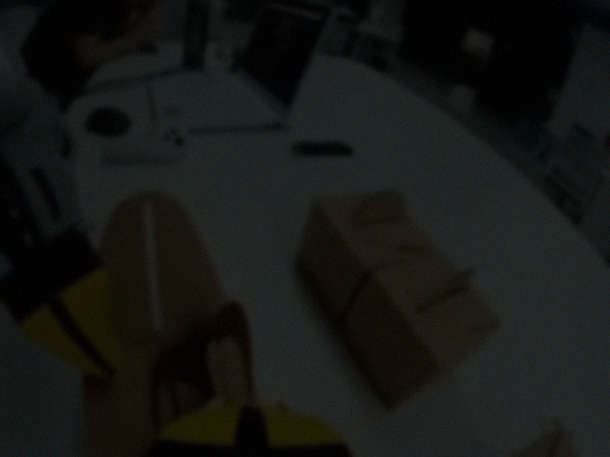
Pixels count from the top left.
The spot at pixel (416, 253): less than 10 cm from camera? no
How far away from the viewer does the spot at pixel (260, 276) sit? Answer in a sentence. Measured from the camera, the spot at pixel (260, 276) is 35.1 cm away.
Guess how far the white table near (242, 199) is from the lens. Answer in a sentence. Measured from the camera, the white table near (242, 199) is 44.7 cm away.
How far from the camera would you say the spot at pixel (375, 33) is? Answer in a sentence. From the lens, the spot at pixel (375, 33) is about 490.2 cm away.
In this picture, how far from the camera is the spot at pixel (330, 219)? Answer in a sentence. From where the picture was taken, the spot at pixel (330, 219) is about 31.4 cm away.
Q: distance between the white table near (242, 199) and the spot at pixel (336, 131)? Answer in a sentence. The distance from the white table near (242, 199) to the spot at pixel (336, 131) is 34.8 cm.
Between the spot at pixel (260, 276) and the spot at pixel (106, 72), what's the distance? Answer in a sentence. The estimated distance from the spot at pixel (106, 72) to the spot at pixel (260, 276) is 87.8 cm.
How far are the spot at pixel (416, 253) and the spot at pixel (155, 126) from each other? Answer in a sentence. The distance separating the spot at pixel (416, 253) and the spot at pixel (155, 126) is roughly 40.4 cm.
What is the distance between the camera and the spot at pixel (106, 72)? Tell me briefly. The depth of the spot at pixel (106, 72) is 82.4 cm.
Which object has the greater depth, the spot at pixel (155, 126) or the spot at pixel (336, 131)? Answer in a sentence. For the spot at pixel (155, 126) versus the spot at pixel (336, 131), the deeper object is the spot at pixel (336, 131).
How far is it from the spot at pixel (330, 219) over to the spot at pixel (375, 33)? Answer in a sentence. As the crow flies, the spot at pixel (330, 219) to the spot at pixel (375, 33) is 569.4 cm.
